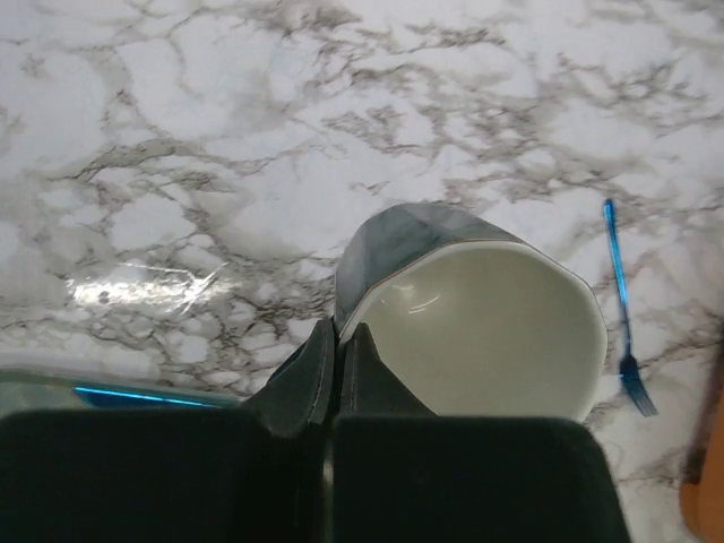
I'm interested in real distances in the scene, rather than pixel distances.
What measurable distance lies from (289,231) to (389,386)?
278 mm

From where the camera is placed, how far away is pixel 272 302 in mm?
347

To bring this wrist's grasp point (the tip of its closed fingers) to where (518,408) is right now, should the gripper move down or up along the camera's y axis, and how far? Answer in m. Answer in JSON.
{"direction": "down", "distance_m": 0.029}

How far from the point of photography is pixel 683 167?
0.475 meters

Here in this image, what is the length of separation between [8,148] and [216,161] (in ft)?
0.451

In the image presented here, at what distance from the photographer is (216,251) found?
338 millimetres

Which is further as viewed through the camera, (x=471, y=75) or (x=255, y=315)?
(x=471, y=75)

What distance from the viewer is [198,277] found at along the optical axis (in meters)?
0.333

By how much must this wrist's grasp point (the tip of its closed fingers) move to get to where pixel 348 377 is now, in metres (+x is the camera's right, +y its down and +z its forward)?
(0.003, 0.003, -0.053)

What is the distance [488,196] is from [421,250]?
0.303m

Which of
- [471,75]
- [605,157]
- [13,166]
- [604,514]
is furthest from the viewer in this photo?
[605,157]

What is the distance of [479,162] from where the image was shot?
0.405 m

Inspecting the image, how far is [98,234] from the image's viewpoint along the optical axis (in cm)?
31.6

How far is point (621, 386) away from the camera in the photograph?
436mm

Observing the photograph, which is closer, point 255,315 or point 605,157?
point 255,315

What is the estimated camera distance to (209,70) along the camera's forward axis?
1.127 feet

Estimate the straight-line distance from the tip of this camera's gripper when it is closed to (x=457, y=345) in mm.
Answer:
58

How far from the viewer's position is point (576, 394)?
0.142 m

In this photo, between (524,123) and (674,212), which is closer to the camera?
(524,123)

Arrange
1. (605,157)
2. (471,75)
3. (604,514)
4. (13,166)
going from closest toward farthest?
(604,514) → (13,166) → (471,75) → (605,157)

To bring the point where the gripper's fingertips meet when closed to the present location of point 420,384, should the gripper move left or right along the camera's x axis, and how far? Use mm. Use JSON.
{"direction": "right", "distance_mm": 29}

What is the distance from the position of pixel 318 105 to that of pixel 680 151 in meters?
0.397

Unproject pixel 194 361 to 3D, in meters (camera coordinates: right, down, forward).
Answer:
(-0.127, 0.063, 0.329)

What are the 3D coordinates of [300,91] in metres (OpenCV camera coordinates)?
(-0.053, -0.153, 0.362)

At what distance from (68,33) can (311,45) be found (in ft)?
0.585

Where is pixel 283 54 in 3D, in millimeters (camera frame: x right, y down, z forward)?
(-67, -182, 360)

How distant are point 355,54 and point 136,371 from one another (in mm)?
308
